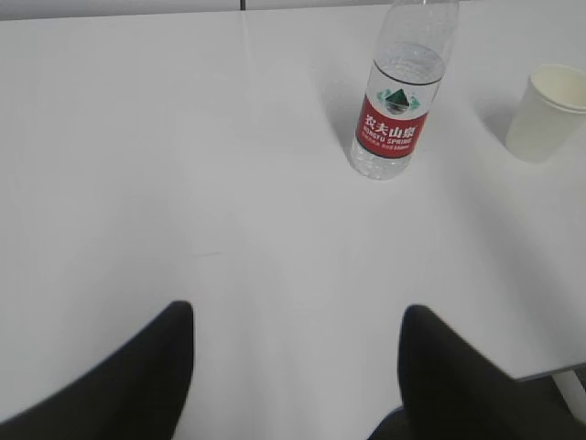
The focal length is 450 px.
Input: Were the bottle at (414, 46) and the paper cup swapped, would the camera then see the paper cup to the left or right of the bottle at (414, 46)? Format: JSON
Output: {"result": "left"}
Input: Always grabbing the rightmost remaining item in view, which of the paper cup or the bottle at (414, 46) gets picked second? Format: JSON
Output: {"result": "the bottle"}
